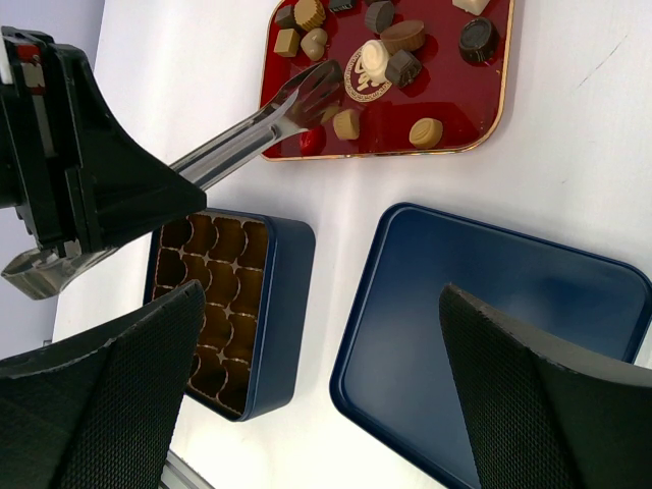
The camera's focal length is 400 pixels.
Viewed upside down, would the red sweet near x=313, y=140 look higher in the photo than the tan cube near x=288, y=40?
Yes.
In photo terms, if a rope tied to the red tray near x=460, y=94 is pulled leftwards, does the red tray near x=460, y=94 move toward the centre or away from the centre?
Toward the centre.
